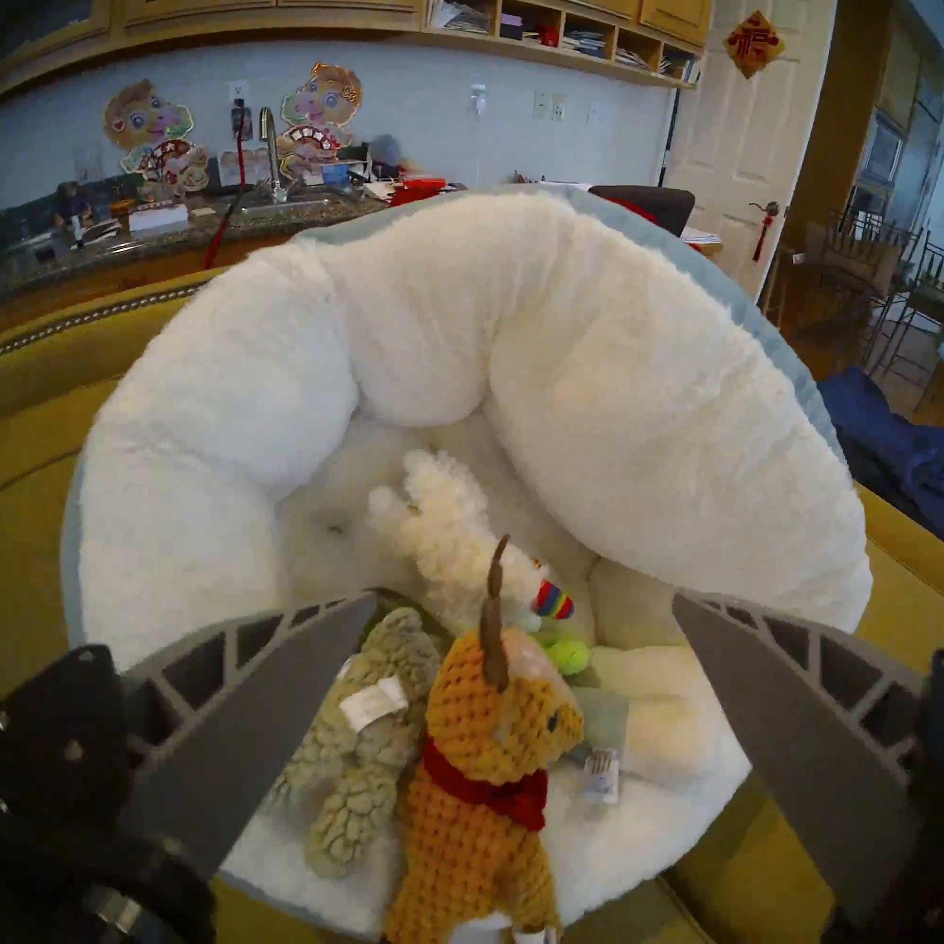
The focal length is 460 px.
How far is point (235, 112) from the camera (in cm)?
119.7
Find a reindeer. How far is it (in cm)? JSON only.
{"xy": [482, 750], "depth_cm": 17.9}
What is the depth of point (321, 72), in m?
1.270
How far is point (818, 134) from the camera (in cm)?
246.6
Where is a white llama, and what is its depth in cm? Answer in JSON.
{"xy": [449, 521], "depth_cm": 31.6}
